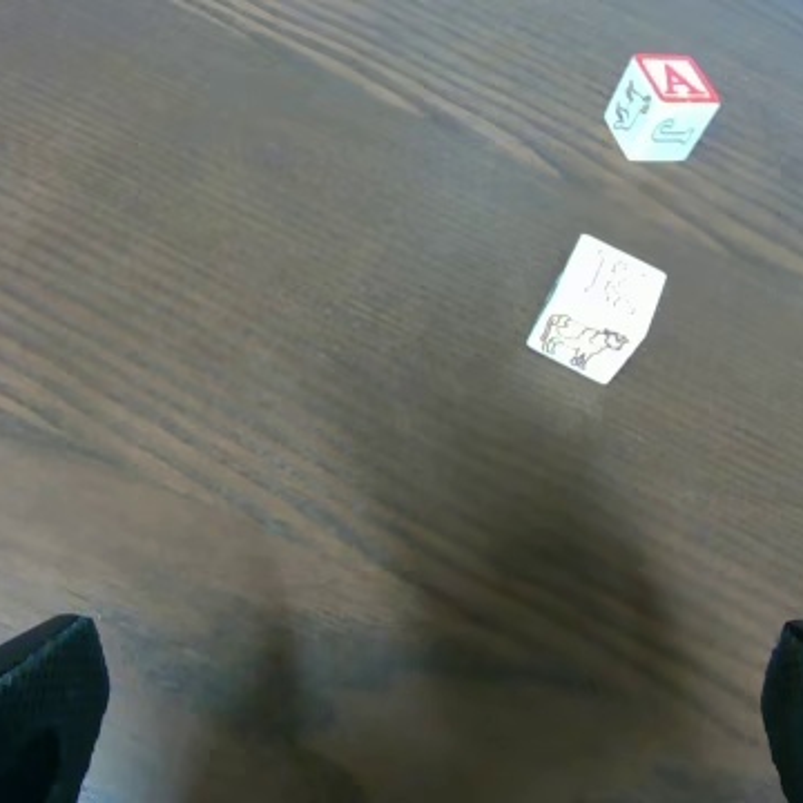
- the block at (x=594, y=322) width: 0.031 metres
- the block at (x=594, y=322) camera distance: 0.219 metres
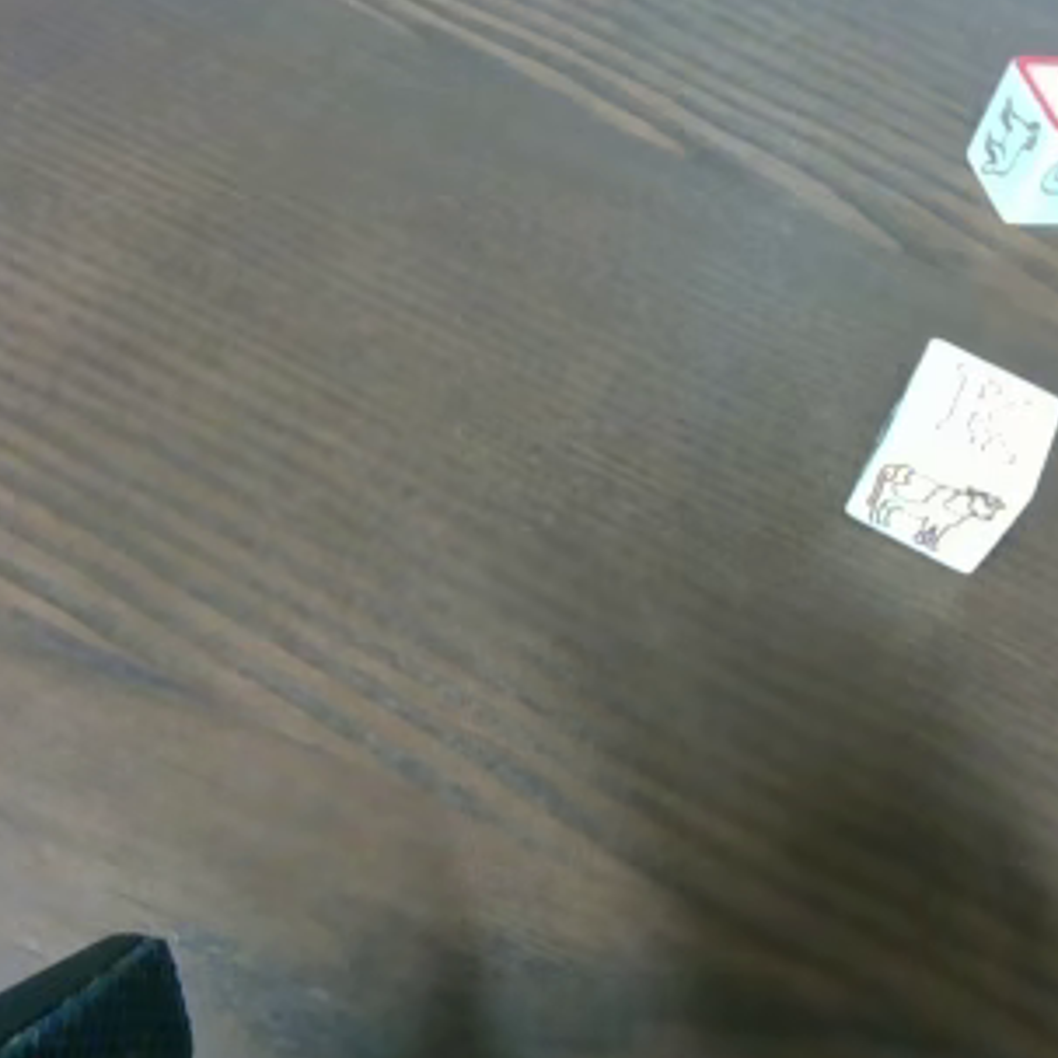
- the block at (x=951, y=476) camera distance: 0.219 metres
